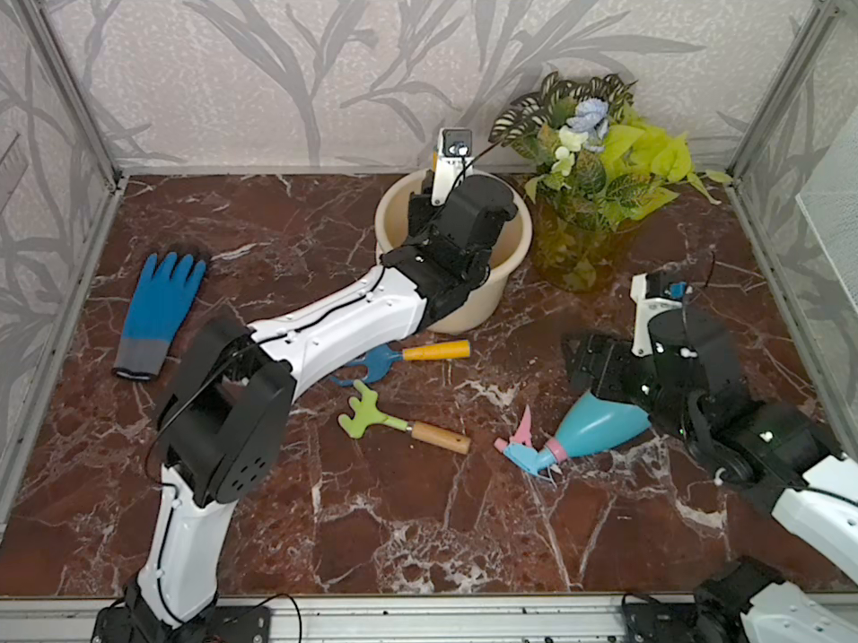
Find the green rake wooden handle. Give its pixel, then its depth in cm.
(366, 412), 92.9 cm
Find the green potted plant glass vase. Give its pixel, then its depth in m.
(599, 169), 0.938 m
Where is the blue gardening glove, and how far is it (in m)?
(161, 297), 1.045 m
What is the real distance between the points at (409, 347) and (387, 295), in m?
0.390
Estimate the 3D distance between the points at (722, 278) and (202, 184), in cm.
92.0
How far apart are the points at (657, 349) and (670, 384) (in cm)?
3.5
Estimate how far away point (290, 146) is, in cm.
123.6
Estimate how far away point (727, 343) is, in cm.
56.8
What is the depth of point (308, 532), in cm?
83.2
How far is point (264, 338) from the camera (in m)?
0.528
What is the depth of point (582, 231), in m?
1.039
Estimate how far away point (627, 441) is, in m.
0.869
